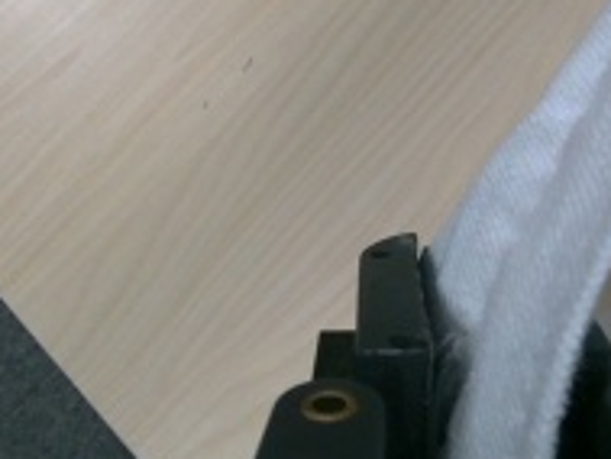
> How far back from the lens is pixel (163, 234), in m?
0.395
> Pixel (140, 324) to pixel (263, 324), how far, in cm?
6.7
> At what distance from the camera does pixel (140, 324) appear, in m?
0.382
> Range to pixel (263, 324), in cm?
36.4
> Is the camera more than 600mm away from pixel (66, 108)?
No.
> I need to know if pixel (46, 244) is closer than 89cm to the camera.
Yes.
